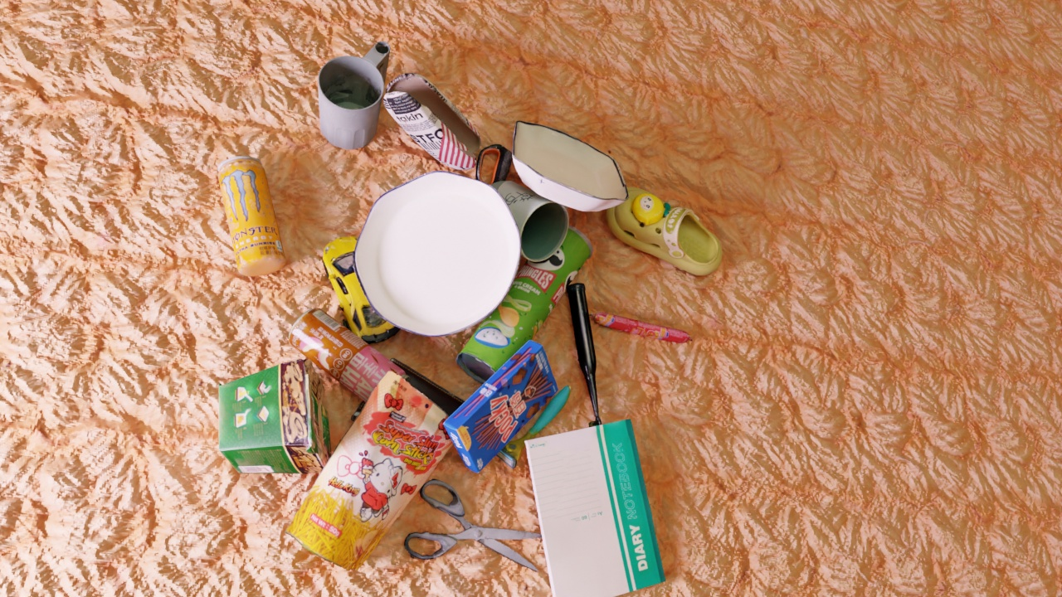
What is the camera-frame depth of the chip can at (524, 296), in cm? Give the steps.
Edges: (579, 232), (470, 376)
True size parallel to the image plane ≈ 23.9 cm
Size in the image = √((579 - 470)² + (376 - 232)²) = 181 px
Focal length ≈ 760 px
Depth = focal length × true size / size in the image = 760 × 23.9 / 181 = 100.4 cm
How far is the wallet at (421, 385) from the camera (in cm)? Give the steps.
Edges: (360, 404), (462, 403)
True size parallel to the image plane ≈ 12.8 cm
Size in the image = √((462 - 360)² + (404 - 403)²) = 102 px
Depth = focal length × true size / size in the image = 760 × 12.8 / 102 = 95.4 cm
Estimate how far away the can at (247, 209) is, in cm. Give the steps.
Edges: (236, 156), (264, 275)
True size parallel to the image plane ≈ 15.4 cm
Size in the image = √((264 - 236)² + (275 - 156)²) = 122 px
Depth = focal length × true size / size in the image = 760 × 15.4 / 122 = 95.9 cm
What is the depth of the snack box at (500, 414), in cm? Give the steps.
Edges: (457, 451), (549, 364)
True size parallel to the image plane ≈ 15.7 cm
Size in the image = √((549 - 457)² + (451 - 364)²) = 127 px
Depth = focal length × true size / size in the image = 760 × 15.7 / 127 = 94.0 cm
